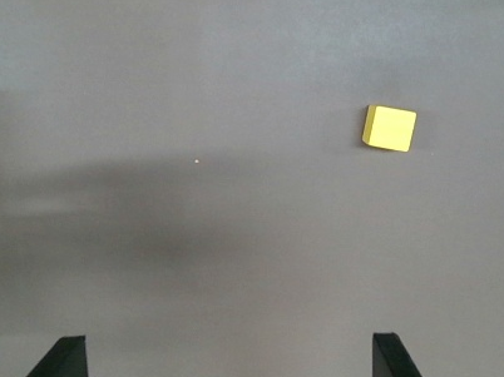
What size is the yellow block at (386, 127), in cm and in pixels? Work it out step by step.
True size ≈ 5.8 cm
Endpoints: (365, 123), (412, 133)
Size in pixels = √((412 − 365)² + (133 − 123)²) = 48 px
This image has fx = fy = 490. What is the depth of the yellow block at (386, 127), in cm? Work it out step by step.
Distance from the camera = focal length × true size ÷ size in pixels = 490 × 5.8 ÷ 48 = 59.2 cm
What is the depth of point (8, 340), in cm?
70.3
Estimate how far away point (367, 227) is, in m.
0.658
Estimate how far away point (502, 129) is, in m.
0.629
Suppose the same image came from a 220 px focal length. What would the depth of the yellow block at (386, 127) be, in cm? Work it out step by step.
Distance from the camera = focal length × true size ÷ size in pixels = 220 × 5.8 ÷ 48 = 26.6 cm
